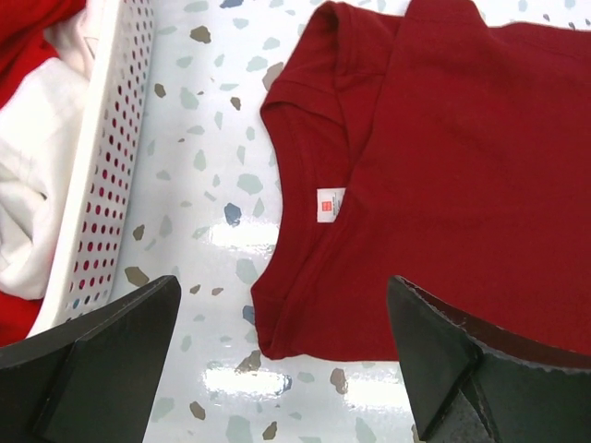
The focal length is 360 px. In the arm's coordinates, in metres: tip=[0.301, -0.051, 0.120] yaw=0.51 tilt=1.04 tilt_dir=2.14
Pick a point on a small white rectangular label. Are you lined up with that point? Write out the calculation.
Small white rectangular label: pixel (329, 197)
Going straight down, the gripper lands at: (303, 288)
Offset right in the image ≈ 0.018 m
Offset up in the image ≈ 0.065 m
Image right, in the arm's axes = (cos(yaw), sin(yaw)) = (cos(0.51), sin(0.51)) = (0.873, 0.488)
Image up, in the arm's axes = (-sin(yaw), cos(yaw)) = (-0.488, 0.873)
Move = offset right × image right + offset up × image up = 0.018 × (0.873, 0.488) + 0.065 × (-0.488, 0.873) = (-0.016, 0.066) m
Goal = tip + move = (0.301, -0.051) + (-0.016, 0.066) = (0.285, 0.015) m
Length of the move = √((-0.016)² + 0.066²) = 0.068 m
Lined up (within 0.02 m)? 0.068 ≥ 0.02, so no
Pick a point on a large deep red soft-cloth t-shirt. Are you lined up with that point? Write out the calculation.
Large deep red soft-cloth t-shirt: pixel (446, 119)
Going straight down, the gripper lands at: (303, 288)
Offset right in the image ≈ 0.106 m
Offset up in the image ≈ 0.122 m
Image right, in the arm's axes = (cos(yaw), sin(yaw)) = (cos(0.51), sin(0.51)) = (0.873, 0.488)
Image up, in the arm's axes = (-sin(yaw), cos(yaw)) = (-0.488, 0.873)
Move = offset right × image right + offset up × image up = 0.106 × (0.873, 0.488) + 0.122 × (-0.488, 0.873) = (0.033, 0.158) m
Goal = tip + move = (0.301, -0.051) + (0.033, 0.158) = (0.334, 0.107) m
Length of the move = √(0.033² + 0.158²) = 0.161 m
Lined up (within 0.02 m)? 0.161 ≥ 0.02, so no
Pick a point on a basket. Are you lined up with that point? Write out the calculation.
Basket: pixel (87, 248)
Going straight down, the gripper lands at: (303, 288)
Offset right in the image ≈ -0.125 m
Offset up in the image ≈ 0.022 m
Image right, in the arm's axes = (cos(yaw), sin(yaw)) = (cos(0.51), sin(0.51)) = (0.873, 0.488)
Image up, in the arm's axes = (-sin(yaw), cos(yaw)) = (-0.488, 0.873)
Move = offset right × image right + offset up × image up = -0.125 × (0.873, 0.488) + 0.022 × (-0.488, 0.873) = (-0.120, -0.042) m
Goal = tip + move = (0.301, -0.051) + (-0.120, -0.042) = (0.181, -0.093) m
Length of the move = √((-0.120)² + (-0.042)²) = 0.127 m
Lined up (within 0.02 m)? 0.127 ≥ 0.02, so no
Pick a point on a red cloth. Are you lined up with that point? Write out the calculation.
Red cloth: pixel (25, 50)
Going straight down, the gripper lands at: (303, 288)
Offset right in the image ≈ -0.151 m
Offset up in the image ≈ 0.132 m
Image right, in the arm's axes = (cos(yaw), sin(yaw)) = (cos(0.51), sin(0.51)) = (0.873, 0.488)
Image up, in the arm's axes = (-sin(yaw), cos(yaw)) = (-0.488, 0.873)
Move = offset right × image right + offset up × image up = -0.151 × (0.873, 0.488) + 0.132 × (-0.488, 0.873) = (-0.196, 0.042) m
Goal = tip + move = (0.301, -0.051) + (-0.196, 0.042) = (0.105, -0.009) m
Length of the move = √((-0.196)² + 0.042²) = 0.200 m
Lined up (within 0.02 m)? 0.200 ≥ 0.02, so no
